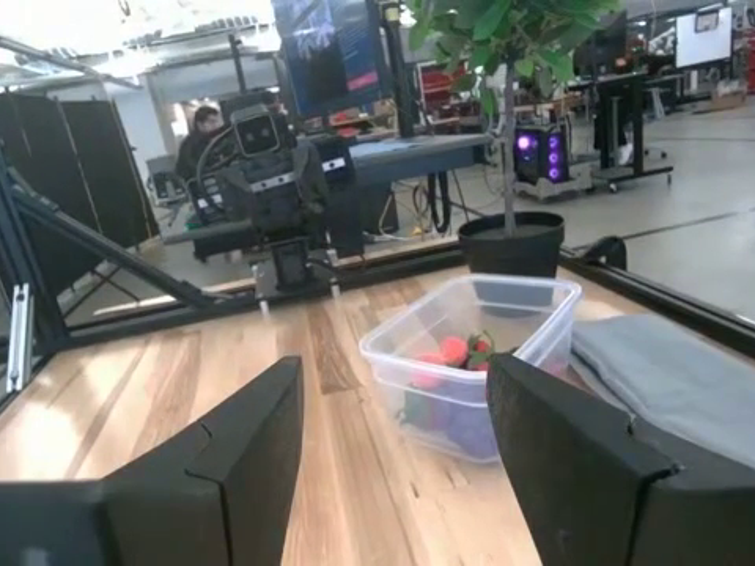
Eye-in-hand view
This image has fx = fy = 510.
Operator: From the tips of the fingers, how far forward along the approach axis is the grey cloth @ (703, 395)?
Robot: 227 mm or so.
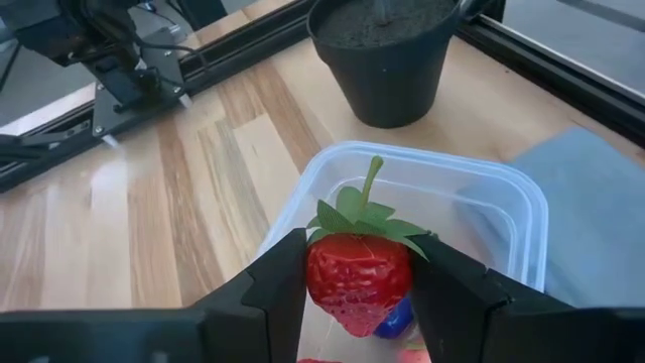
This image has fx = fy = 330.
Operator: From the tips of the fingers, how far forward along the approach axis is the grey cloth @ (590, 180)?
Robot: 106 mm or so.
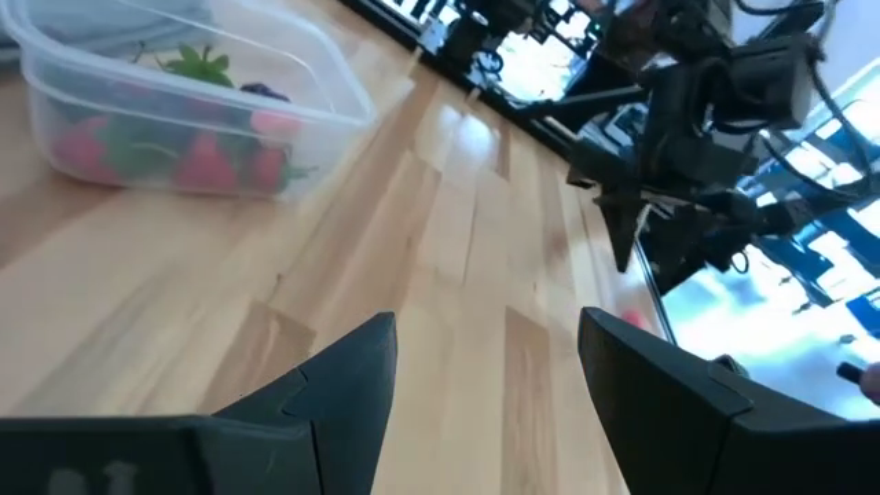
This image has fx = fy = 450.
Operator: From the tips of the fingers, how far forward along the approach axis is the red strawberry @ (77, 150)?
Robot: 118 mm or so.
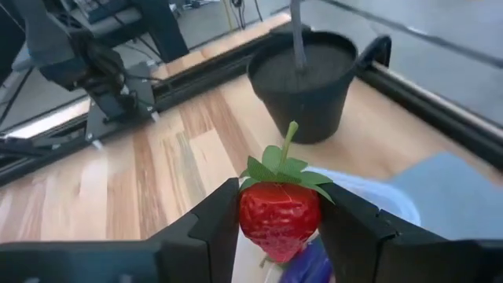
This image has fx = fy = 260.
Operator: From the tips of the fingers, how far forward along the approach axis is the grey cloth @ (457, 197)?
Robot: 94 mm or so.
